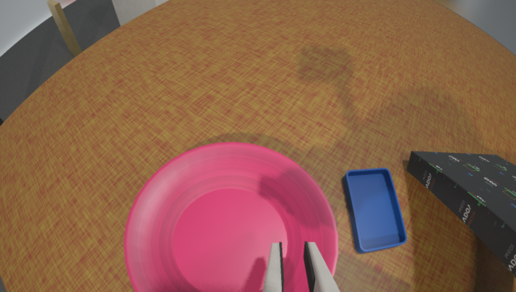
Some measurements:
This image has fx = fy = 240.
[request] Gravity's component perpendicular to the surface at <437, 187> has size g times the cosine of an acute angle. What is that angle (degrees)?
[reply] 90
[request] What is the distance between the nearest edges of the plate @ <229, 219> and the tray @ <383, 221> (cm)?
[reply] 2.3
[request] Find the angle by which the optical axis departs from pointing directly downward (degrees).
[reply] 33
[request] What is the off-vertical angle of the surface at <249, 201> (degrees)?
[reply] 90
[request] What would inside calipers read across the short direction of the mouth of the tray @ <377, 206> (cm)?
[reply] 4.2
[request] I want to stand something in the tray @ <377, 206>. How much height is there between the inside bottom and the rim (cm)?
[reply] 0.9
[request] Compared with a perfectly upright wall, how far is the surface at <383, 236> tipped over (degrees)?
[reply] 90
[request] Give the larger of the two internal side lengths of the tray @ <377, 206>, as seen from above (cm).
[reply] 6.9
